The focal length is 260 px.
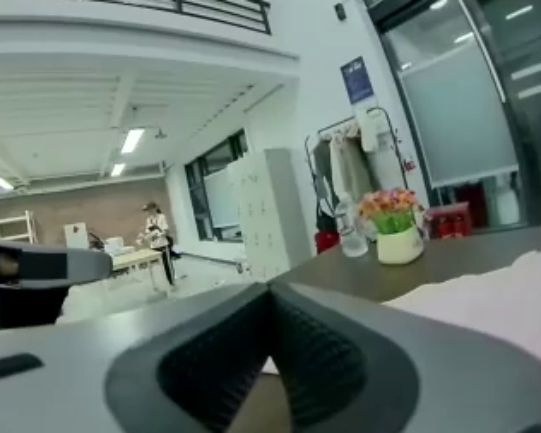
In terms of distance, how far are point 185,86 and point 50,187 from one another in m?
4.940

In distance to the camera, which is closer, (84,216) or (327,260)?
(327,260)

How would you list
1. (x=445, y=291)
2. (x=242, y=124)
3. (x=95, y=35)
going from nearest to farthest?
(x=445, y=291) < (x=95, y=35) < (x=242, y=124)

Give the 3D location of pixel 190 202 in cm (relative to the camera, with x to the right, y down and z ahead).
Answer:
(-199.8, -30.7, 635.9)

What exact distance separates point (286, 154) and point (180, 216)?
13.935 feet

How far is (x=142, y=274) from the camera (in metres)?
5.734

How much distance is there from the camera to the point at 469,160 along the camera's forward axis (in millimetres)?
2062

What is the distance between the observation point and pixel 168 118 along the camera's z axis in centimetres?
397.8

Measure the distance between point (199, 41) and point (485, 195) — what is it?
3.191 meters

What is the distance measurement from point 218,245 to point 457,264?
18.927ft

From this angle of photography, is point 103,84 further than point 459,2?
Yes

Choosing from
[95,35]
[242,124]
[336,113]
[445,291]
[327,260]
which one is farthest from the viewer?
[242,124]

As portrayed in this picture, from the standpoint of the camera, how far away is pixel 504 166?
1838mm

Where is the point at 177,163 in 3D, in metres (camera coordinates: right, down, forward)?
(-2.384, -1.295, 6.244)

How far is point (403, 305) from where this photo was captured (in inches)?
16.53

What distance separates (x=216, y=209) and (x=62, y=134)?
365.0 centimetres

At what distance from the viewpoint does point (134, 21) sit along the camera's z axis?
5.260ft

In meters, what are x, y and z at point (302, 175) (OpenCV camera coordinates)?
(0.416, -0.529, 3.319)

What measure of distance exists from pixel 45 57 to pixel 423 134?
3.475 metres

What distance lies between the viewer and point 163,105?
3.395 m

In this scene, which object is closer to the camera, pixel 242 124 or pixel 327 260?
pixel 327 260

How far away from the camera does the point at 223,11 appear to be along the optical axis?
8.049ft

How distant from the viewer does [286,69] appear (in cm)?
278.4
